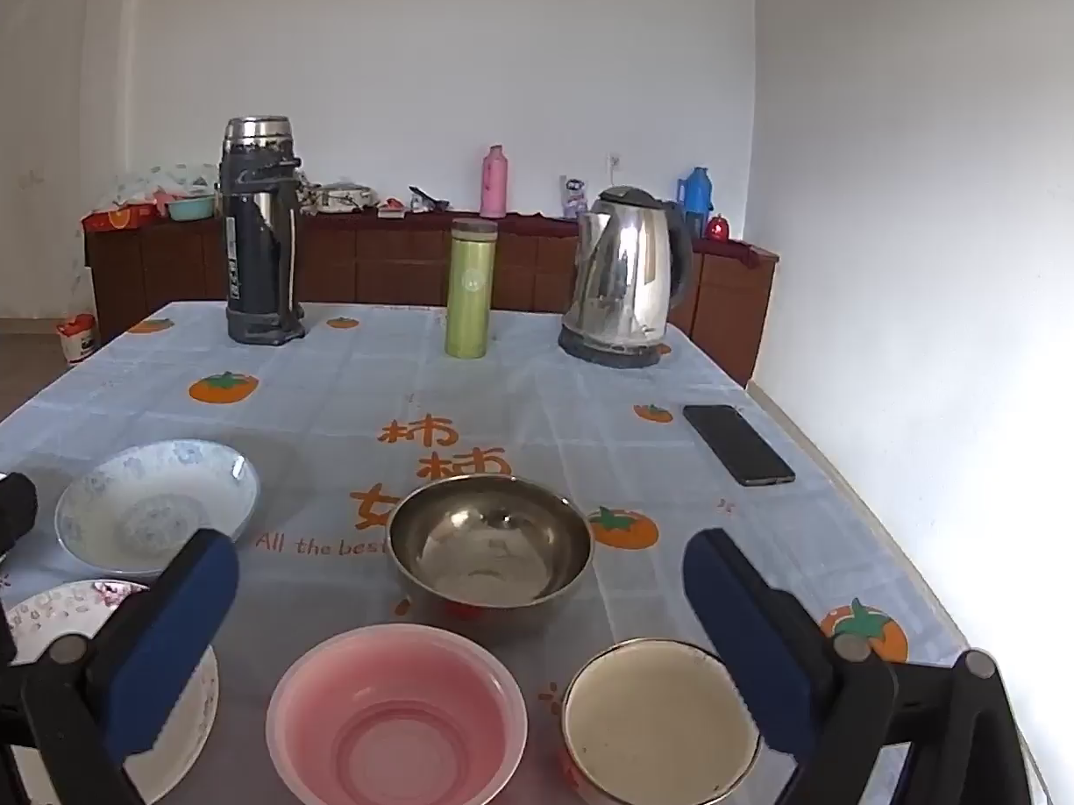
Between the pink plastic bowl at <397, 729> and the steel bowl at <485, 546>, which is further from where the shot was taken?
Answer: The steel bowl.
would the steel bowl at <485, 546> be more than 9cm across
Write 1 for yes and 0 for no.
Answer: 1
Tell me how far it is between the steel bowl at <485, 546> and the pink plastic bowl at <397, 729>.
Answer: 5.3in.
